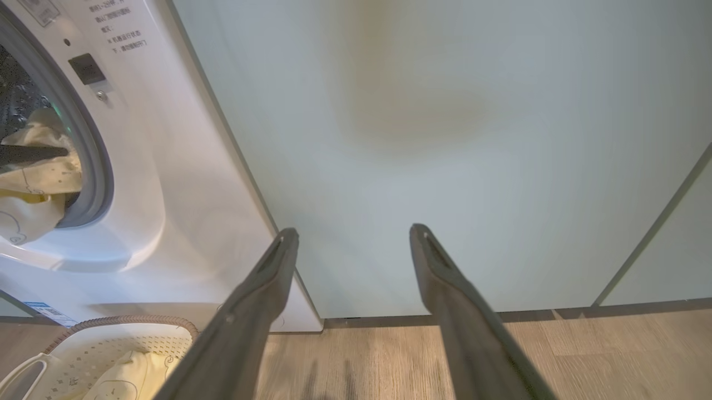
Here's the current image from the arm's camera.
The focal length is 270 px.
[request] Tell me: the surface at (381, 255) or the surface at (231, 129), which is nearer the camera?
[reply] surface at (231, 129)
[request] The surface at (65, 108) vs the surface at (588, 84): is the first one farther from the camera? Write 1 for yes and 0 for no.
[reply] 1
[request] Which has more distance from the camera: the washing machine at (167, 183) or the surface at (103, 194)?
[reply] surface at (103, 194)
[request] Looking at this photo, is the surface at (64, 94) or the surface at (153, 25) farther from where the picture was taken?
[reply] surface at (64, 94)
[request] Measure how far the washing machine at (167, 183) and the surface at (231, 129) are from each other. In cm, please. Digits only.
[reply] 10.0
